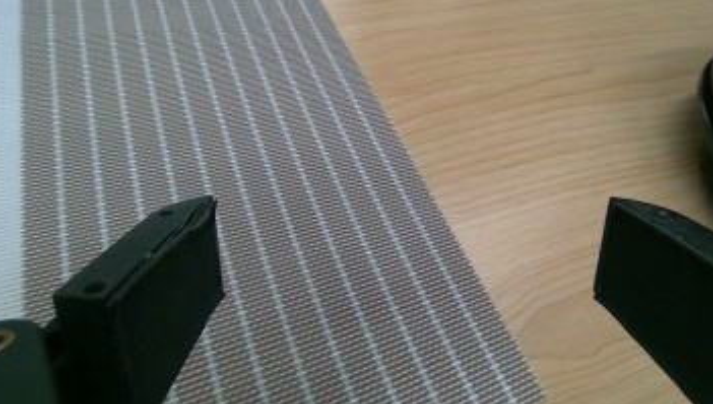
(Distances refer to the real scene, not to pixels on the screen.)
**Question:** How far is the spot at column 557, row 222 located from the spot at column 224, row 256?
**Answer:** 5.7 inches.

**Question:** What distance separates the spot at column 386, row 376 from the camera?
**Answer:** 5.8 inches.

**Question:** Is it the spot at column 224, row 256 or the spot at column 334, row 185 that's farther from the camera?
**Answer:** The spot at column 334, row 185.

